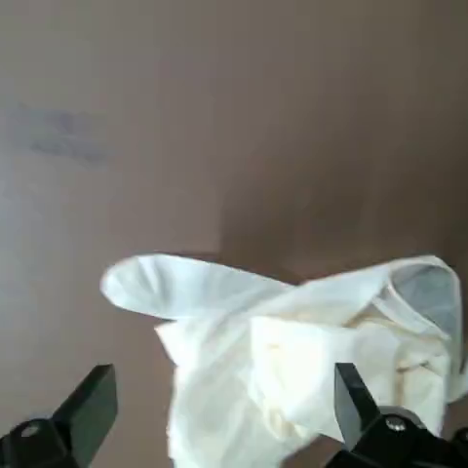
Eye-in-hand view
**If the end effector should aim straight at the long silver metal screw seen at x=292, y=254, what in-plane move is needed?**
not in view

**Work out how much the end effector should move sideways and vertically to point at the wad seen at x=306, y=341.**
right 35 mm and up 5 mm

